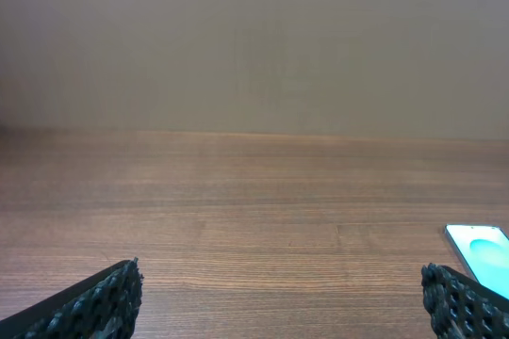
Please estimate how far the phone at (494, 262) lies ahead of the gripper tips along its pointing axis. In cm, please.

18

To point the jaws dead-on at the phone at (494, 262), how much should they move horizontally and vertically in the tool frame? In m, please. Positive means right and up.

+0.23, -0.17

